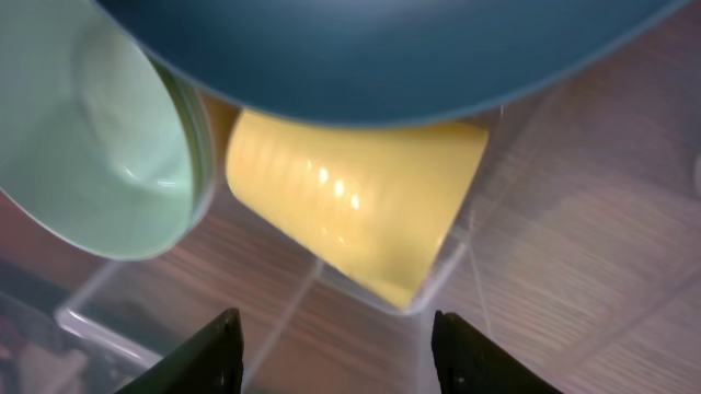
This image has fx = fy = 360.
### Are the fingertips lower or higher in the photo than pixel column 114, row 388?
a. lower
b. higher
b

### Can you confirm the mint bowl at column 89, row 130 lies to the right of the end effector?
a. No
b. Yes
a

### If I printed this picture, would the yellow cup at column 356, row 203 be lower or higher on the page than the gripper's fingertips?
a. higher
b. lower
a

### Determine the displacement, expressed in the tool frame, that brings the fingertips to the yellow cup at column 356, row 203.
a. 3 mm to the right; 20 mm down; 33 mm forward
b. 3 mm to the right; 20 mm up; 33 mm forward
b

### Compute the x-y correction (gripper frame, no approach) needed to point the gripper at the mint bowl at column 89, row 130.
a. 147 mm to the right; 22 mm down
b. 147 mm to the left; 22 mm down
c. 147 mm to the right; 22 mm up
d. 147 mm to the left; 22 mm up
d

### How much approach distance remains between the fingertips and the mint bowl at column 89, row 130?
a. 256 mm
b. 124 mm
b

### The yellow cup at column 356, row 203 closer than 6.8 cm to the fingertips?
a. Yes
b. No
a

